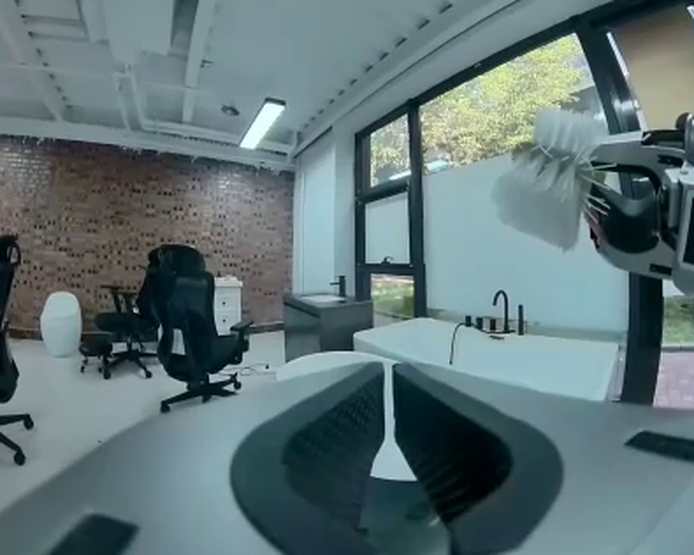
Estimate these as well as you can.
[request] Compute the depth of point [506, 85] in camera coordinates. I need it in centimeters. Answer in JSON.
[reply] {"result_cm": 243.8}
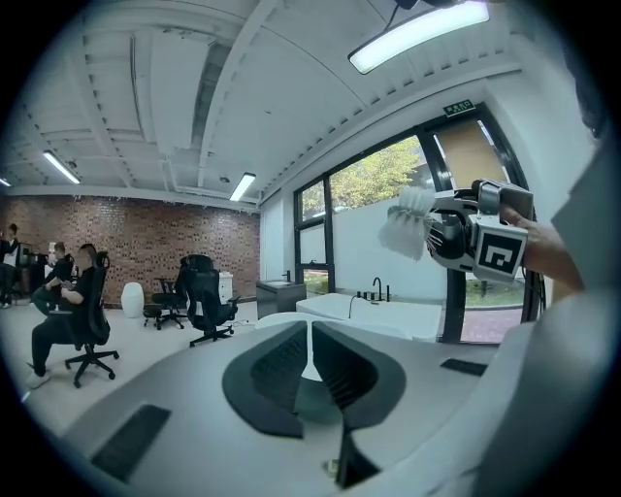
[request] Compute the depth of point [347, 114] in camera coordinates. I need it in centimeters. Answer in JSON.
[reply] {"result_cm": 269.2}
